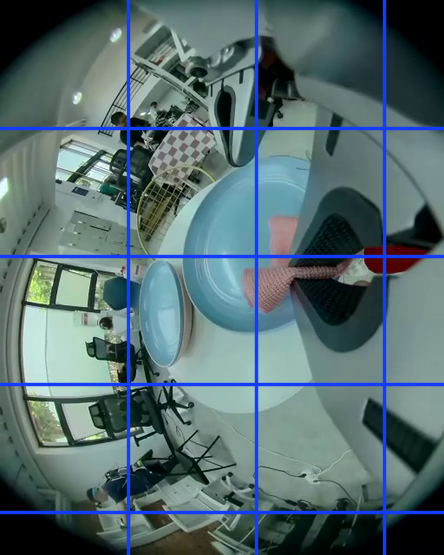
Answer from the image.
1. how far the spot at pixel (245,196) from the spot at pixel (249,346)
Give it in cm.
23.6 centimetres
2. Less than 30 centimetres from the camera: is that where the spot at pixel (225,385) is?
yep
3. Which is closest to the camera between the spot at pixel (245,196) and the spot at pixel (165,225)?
the spot at pixel (245,196)
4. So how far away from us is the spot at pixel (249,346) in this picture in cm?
16.7 centimetres
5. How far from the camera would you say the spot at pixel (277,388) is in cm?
13.3 centimetres
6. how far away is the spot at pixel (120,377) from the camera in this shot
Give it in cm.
153.7 centimetres
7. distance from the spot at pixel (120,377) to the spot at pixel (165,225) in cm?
283.5 centimetres
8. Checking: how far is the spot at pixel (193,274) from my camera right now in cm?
22.8 centimetres
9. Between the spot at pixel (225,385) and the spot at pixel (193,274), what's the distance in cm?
20.0 centimetres
